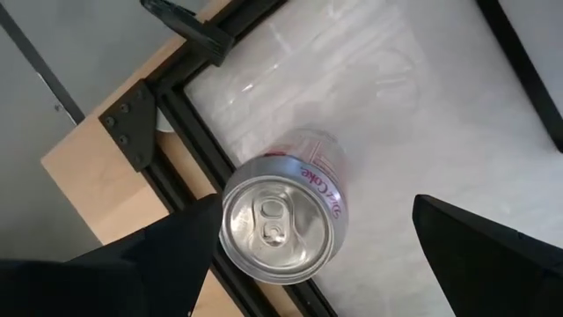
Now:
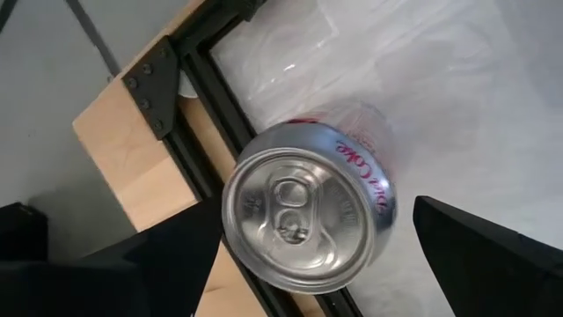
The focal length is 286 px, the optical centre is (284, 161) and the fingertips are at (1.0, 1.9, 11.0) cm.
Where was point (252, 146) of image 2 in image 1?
[236, 176]
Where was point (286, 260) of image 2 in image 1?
[270, 260]
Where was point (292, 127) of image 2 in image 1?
[267, 159]
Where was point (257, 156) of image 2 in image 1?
[242, 184]
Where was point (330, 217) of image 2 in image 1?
[301, 224]
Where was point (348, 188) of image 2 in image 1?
[312, 201]
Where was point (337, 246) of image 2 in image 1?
[307, 245]
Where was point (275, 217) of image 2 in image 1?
[260, 228]
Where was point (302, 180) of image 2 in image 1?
[278, 198]
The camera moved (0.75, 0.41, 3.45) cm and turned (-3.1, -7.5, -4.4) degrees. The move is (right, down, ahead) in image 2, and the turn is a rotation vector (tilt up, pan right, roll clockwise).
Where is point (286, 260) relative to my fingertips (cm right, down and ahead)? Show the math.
Same point in image 1: (270, 260)
Lens distortion: small
Without the rotation = (270, 260) rotated by (3.1, 7.5, 4.4) degrees = (301, 243)
Parallax in y = 243 - 260 = -17 px
Pixels from centre = 243 - 161 = 82 px
Depth = (focal length × move down - pixels from centre × move ahead) / parallax = (286 × 0.41 - 82 × 3.45) / (-17) = (117.26 - 282.9) / (-17) = -165.64 / (-17) = 9.7 cm
Right of the camera = (x - centre x) × depth / focal length = (286 - 284) × 9.7 / 286 = 0.1 cm
Down from the camera = (y - centre y) × depth / focal length = (260 - 161) × 9.7 / 286 = 3.4 cm
Offset = (right, down, depth) - fingertips = (0.1, 3.4, 9.7) - (1.0, 1.9, 11.0) = (-0.9, 1.5, -1.3) cm
Between the fingers? yes
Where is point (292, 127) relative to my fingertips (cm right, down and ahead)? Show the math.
Same point in image 1: (267, 159)
Lens distortion: small
Without the rotation = (267, 159) rotated by (3.1, 7.5, 4.4) degrees = (305, 144)
Parallax in y = 144 - 127 = 17 px
Pixels from centre = 144 - 161 = -17 px
Depth = (focal length × move down - pixels from centre × move ahead) / parallax = (286 × 0.41 - (-17) × 3.45) / 17 = (117.26 - (-58.65)) / 17 = 175.91 / 17 = 10.3 cm
Right of the camera = (x - centre x) × depth / focal length = (292 - 284) × 10.3 / 286 = 0.3 cm
Down from the camera = (y - centre y) × depth / focal length = (127 - 161) × 10.3 / 286 = -1.2 cm
Offset = (right, down, depth) - fingertips = (0.3, -1.2, 10.3) - (1.0, 1.9, 11.0) = (-0.7, -3.1, -0.7) cm
Between the fingers? no
